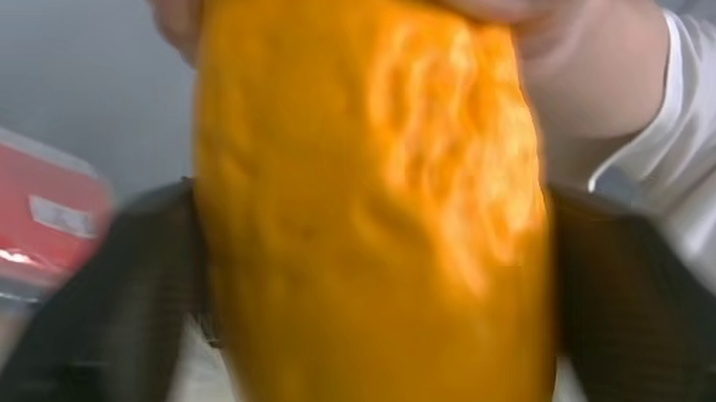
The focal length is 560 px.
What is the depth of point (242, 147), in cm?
7.7
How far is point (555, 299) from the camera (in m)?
0.081
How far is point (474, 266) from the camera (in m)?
0.070
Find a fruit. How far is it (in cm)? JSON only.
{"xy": [368, 191], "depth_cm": 6.9}
